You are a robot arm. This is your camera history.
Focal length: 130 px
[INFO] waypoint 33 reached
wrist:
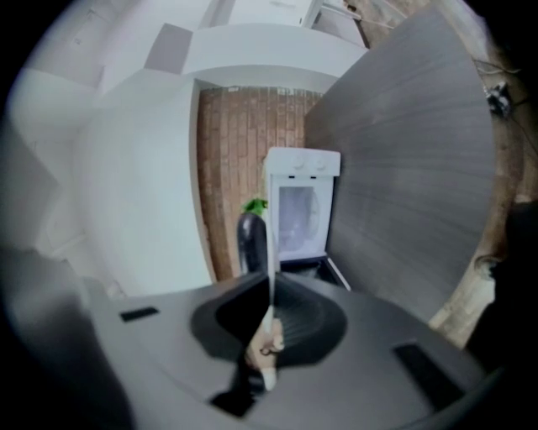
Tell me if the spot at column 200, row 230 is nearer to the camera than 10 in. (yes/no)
no
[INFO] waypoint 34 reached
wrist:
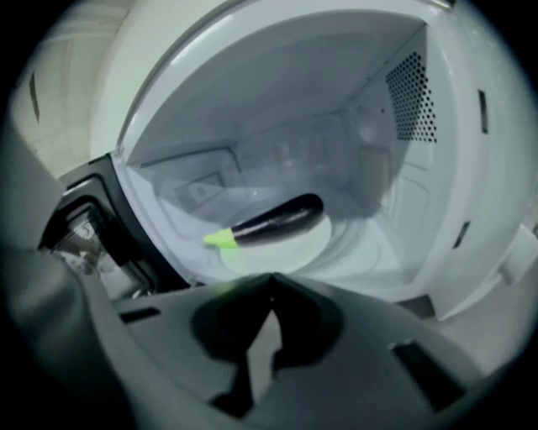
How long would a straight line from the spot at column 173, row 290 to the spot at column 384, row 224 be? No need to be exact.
approx 12 in
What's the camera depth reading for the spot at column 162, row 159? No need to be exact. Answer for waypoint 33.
It's roughly 22 in from the lens.
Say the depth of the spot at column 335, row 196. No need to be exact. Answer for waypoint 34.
I'd estimate 9 in.
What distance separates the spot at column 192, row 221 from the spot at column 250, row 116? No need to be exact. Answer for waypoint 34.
Straight line: 9 in.
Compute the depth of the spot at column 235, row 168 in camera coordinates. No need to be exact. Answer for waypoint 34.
About 13 in from the camera.
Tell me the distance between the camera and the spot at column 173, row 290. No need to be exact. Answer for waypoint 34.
About 6 in from the camera.
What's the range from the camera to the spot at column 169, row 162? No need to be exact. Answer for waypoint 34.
Looks like 6 in.
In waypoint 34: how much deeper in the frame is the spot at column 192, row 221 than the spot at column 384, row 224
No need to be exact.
Looks like 3 in.
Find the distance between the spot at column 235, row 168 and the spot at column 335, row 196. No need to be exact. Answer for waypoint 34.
I'd say 10 in.
